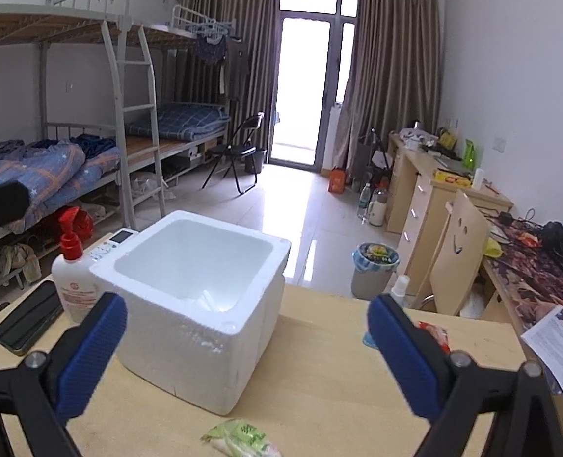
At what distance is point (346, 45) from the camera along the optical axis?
3.062m

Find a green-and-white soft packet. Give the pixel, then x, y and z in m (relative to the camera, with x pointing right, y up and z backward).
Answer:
(246,445), at (-0.028, -0.225, -0.249)

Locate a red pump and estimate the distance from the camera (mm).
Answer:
[74, 279], 292 mm

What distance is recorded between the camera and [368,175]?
9.793 feet

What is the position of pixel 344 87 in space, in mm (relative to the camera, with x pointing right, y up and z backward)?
(788, 1666, -3261)

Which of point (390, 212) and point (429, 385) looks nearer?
point (429, 385)

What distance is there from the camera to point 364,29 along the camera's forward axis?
9.157 feet

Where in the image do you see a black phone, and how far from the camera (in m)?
(28, 316), 0.333 m

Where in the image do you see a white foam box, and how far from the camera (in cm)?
(197, 308), 24.8 cm

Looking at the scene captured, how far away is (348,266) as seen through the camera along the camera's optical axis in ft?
6.562

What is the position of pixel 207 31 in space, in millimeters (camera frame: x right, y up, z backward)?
(-653, 1858, -2325)

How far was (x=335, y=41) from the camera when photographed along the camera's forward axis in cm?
306.0

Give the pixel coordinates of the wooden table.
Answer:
(344, 387)

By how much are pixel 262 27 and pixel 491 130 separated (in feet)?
9.060

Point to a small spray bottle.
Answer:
(398, 291)

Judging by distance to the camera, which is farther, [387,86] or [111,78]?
[387,86]

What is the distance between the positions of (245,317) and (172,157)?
299.3 centimetres

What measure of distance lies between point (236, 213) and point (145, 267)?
214.4 cm

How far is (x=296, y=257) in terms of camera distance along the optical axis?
201.9 centimetres

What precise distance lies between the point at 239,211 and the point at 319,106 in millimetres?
1849

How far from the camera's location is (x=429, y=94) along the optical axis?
289.6cm

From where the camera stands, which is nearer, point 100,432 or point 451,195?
point 100,432

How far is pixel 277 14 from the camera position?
2938 millimetres
